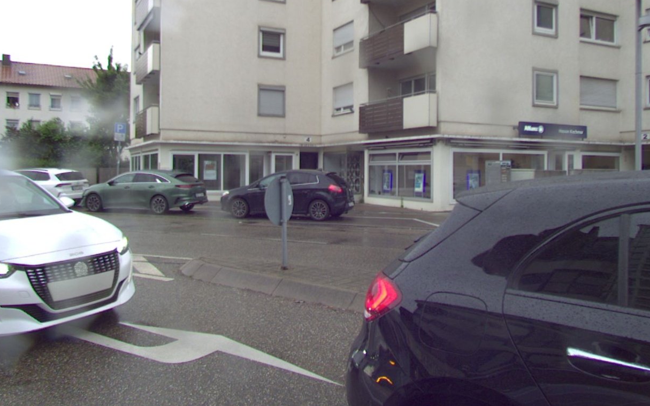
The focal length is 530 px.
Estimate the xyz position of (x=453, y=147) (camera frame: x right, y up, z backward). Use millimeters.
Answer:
(4569, 1928, -19100)

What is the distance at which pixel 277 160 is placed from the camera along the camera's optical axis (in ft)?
92.7

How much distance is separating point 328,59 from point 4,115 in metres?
39.1

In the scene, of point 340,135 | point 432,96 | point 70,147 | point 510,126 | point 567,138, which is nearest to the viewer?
point 432,96

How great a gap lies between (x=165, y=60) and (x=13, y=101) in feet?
132

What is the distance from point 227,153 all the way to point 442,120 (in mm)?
10393

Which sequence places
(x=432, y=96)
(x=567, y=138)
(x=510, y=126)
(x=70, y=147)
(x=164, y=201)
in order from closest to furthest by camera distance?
(x=164, y=201)
(x=432, y=96)
(x=510, y=126)
(x=567, y=138)
(x=70, y=147)

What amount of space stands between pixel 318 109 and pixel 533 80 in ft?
33.8

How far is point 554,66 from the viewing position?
70.4ft

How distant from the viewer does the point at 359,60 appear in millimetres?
23357

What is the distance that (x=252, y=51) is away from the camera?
24886 mm

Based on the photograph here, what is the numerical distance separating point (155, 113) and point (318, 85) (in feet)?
26.9

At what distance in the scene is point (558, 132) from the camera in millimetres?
21222

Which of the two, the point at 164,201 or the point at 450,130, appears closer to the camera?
the point at 164,201

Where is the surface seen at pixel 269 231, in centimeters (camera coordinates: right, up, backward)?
(-137, -67, -1327)

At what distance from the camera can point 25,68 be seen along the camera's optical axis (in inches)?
2116

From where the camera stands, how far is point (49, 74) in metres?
54.1

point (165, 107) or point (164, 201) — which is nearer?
point (164, 201)

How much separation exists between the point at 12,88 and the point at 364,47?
139ft

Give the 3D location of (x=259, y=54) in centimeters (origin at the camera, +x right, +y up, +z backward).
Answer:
(-314, 690, -2501)

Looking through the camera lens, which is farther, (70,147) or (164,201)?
(70,147)

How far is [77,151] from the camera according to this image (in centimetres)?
3583

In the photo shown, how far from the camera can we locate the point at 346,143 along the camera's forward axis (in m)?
24.7
